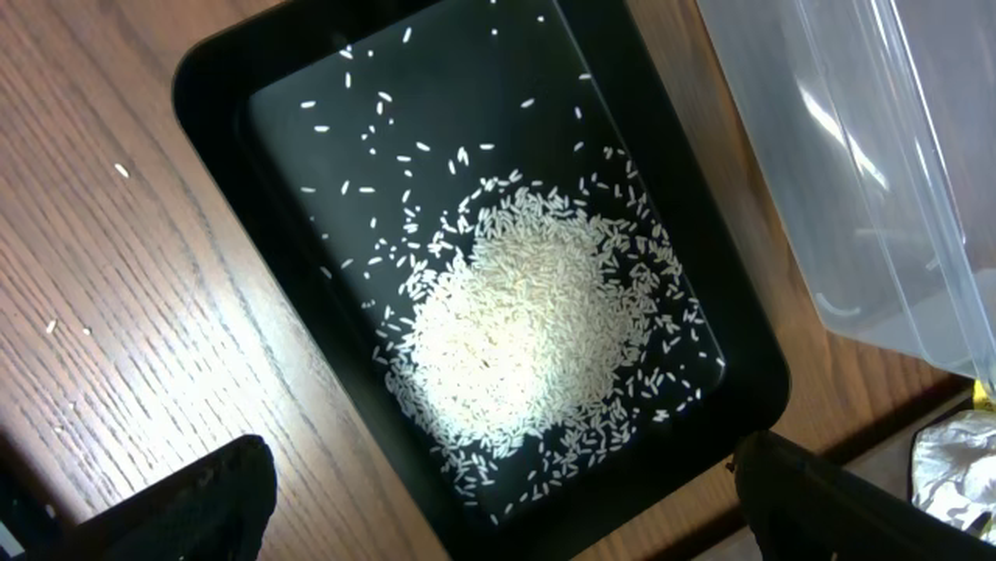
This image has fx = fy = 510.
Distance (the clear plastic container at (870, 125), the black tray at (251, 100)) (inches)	10
